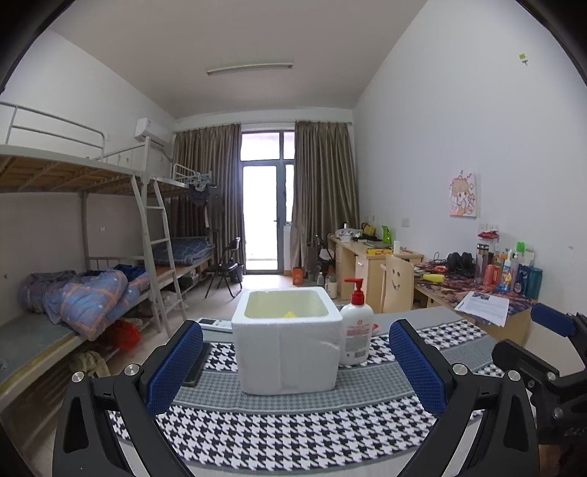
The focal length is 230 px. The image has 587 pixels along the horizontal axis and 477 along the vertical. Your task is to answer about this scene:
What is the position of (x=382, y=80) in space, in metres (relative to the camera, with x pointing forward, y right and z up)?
(2.134, 1.139, 2.281)

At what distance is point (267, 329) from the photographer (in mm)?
334

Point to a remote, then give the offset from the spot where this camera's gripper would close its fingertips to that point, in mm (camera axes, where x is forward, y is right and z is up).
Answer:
(215,324), offset (484, -237, -168)

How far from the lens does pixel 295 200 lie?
12.355ft

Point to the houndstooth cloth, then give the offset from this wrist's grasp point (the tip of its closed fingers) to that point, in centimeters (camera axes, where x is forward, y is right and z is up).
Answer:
(294, 437), offset (13.4, -0.2, -24.5)

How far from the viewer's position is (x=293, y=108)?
3.57 m

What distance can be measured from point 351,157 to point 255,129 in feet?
6.00

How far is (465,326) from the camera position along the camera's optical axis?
1.783 ft

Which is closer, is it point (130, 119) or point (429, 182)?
point (429, 182)

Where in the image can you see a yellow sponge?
(290, 314)

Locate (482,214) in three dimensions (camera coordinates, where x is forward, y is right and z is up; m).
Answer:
(1.061, 1.192, 0.259)

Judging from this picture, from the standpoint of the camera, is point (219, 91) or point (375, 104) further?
point (219, 91)

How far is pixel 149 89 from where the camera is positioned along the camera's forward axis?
7.215ft

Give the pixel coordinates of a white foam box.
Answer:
(286, 345)

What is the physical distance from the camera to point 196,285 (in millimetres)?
3313

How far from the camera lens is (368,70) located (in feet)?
7.35

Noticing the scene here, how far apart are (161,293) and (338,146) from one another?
3.58 meters

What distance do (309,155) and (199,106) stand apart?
7.367ft

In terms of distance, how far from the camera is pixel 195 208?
370.6cm

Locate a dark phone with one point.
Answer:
[196, 367]

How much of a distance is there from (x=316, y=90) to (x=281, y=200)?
2055 mm

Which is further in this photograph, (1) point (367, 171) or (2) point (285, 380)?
(1) point (367, 171)
